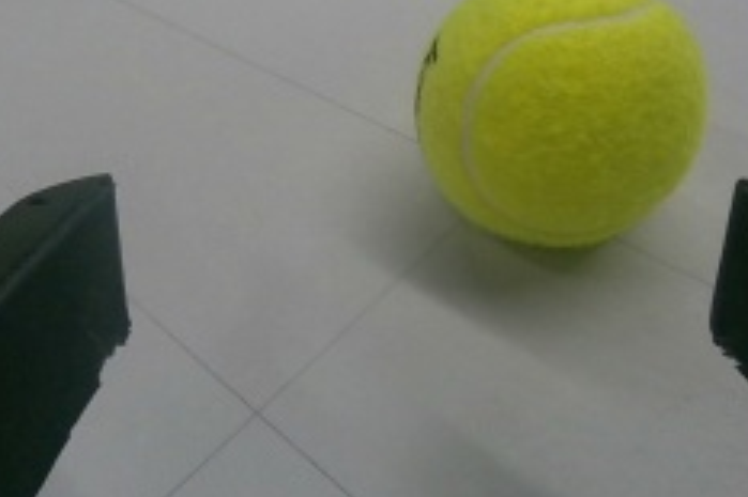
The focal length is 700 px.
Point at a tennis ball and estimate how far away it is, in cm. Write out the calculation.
Position in the image: (563, 84)
Edge pixels: (418, 104), (704, 104)
Apparent size = 704 - 418 = 286 px
Physical size ≈ 6.1 cm
Depth = focal length · physical size / apparent size = 700 · 6.1 / 286 = 14.9 cm
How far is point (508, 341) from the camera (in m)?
0.160
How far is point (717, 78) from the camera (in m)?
0.225
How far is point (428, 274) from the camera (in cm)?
17.6
